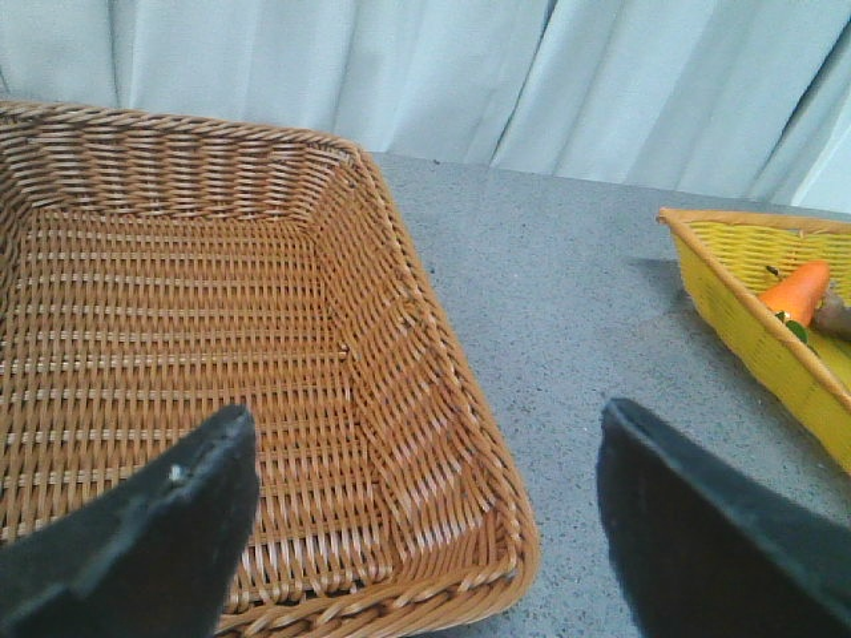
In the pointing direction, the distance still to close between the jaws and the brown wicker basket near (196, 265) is 11.0 in.
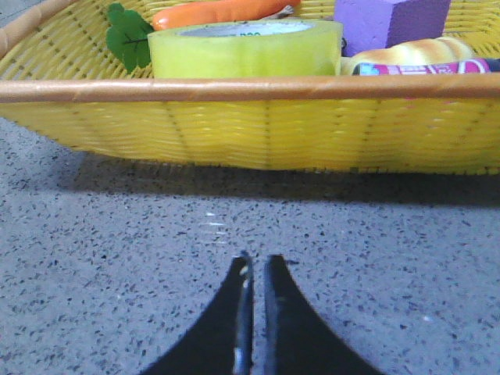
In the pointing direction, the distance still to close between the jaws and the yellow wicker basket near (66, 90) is 2.7 in.
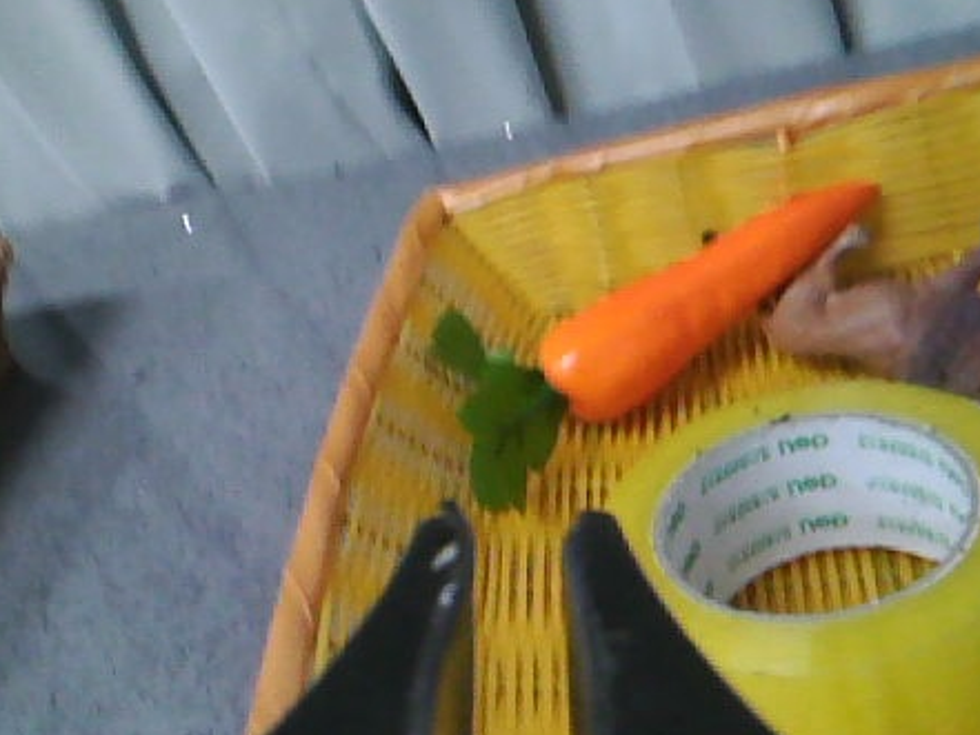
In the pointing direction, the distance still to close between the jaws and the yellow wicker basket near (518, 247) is 13.2 in.
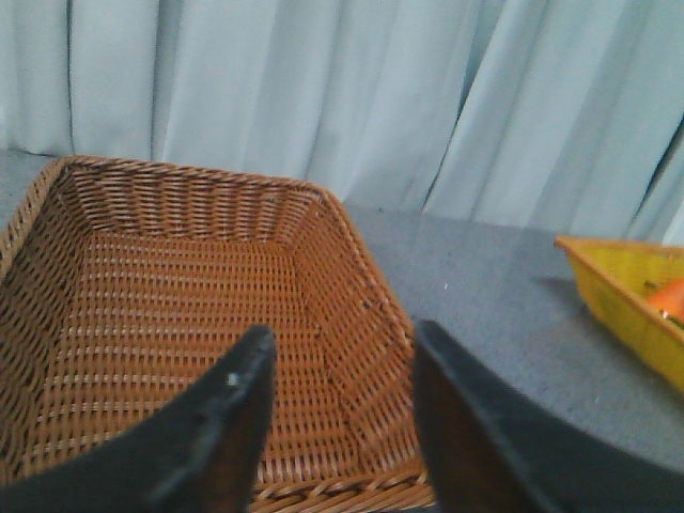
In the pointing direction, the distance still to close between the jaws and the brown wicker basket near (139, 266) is 11.1 in.
